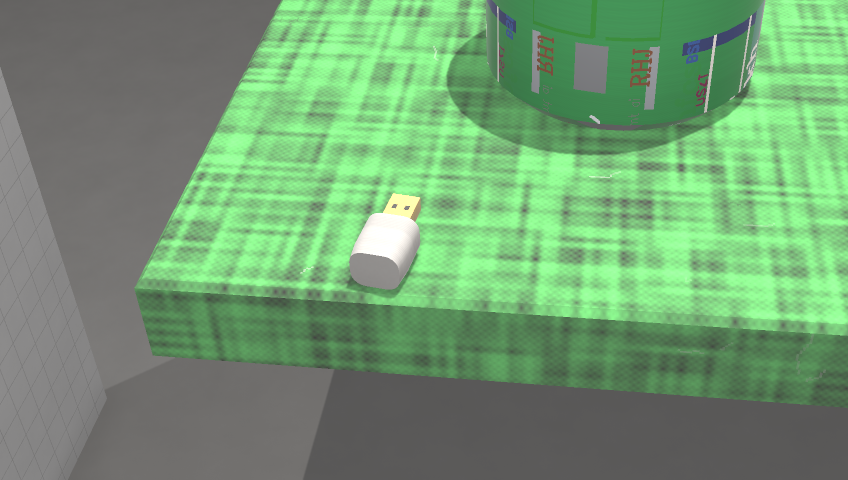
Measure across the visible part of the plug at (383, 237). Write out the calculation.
Actual size ≈ 1.5 cm
Opposite edges: (363, 228), (416, 252)
Size in pixels = √((416 - 363)² + (252 - 228)²) = 58 px
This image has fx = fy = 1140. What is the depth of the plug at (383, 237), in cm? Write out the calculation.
Distance = focal length · actual size / size in pixels = 1140 · 1.5 / 58 = 29.5 cm
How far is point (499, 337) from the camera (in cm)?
30.3
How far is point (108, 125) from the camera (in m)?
1.553
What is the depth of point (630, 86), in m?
0.339
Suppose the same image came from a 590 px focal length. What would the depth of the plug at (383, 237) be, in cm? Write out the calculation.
Distance = focal length · actual size / size in pixels = 590 · 1.5 / 58 = 15.3 cm
